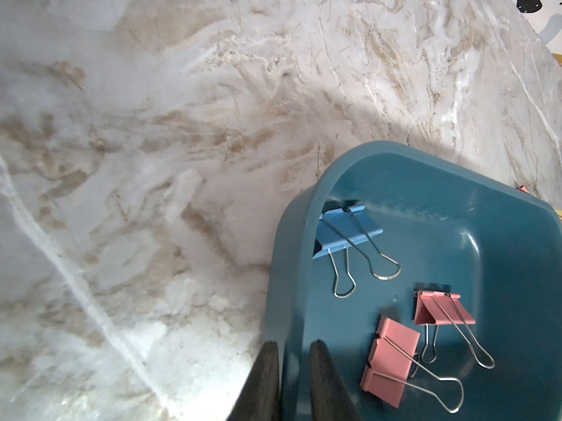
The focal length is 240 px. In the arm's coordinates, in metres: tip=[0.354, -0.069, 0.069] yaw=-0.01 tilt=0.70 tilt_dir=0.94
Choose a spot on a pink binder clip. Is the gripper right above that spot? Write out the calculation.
Pink binder clip: at (394, 347)
Spot straight below the gripper: (254, 310)
Offset right in the image ≈ 0.099 m
Offset up in the image ≈ -0.032 m
Image right, in the arm's axes = (cos(yaw), sin(yaw)) = (cos(-0.01), sin(-0.01)) = (1.000, -0.010)
Image up, in the arm's axes = (-sin(yaw), cos(yaw)) = (0.010, 1.000)
Move = offset right × image right + offset up × image up = 0.099 × (1.000, -0.010) + (-0.032) × (0.010, 1.000) = (0.099, -0.033) m
Target = tip + move = (0.354, -0.069) + (0.099, -0.033) = (0.453, -0.102) m
Distance to move = √(0.099² + (-0.033)²) = 0.104 m
Lined up (within 0.02 m)? 0.104 ≥ 0.02, so no
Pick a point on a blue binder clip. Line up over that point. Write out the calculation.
Blue binder clip: at (347, 227)
Spot straight below the gripper: (254, 310)
Offset right in the image ≈ 0.056 m
Offset up in the image ≈ 0.049 m
Image right, in the arm's axes = (cos(yaw), sin(yaw)) = (cos(-0.01), sin(-0.01)) = (1.000, -0.010)
Image up, in the arm's axes = (-sin(yaw), cos(yaw)) = (0.010, 1.000)
Move = offset right × image right + offset up × image up = 0.056 × (1.000, -0.010) + 0.049 × (0.010, 1.000) = (0.056, 0.048) m
Target = tip + move = (0.354, -0.069) + (0.056, 0.048) = (0.410, -0.021) m
Distance to move = √(0.056² + 0.048²) = 0.074 m
Lined up before the move (within 0.02 m)? 0.074 ≥ 0.02, so no
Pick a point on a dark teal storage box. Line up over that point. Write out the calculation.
Dark teal storage box: at (471, 235)
Spot straight below the gripper: (254, 310)
Offset right in the image ≈ 0.209 m
Offset up in the image ≈ 0.043 m
Image right, in the arm's axes = (cos(yaw), sin(yaw)) = (cos(-0.01), sin(-0.01)) = (1.000, -0.010)
Image up, in the arm's axes = (-sin(yaw), cos(yaw)) = (0.010, 1.000)
Move = offset right × image right + offset up × image up = 0.209 × (1.000, -0.010) + 0.043 × (0.010, 1.000) = (0.209, 0.041) m
Target = tip + move = (0.354, -0.069) + (0.209, 0.041) = (0.563, -0.028) m
Distance to move = √(0.209² + 0.041²) = 0.213 m
Lined up before the move (within 0.02 m)? 0.213 ≥ 0.02, so no
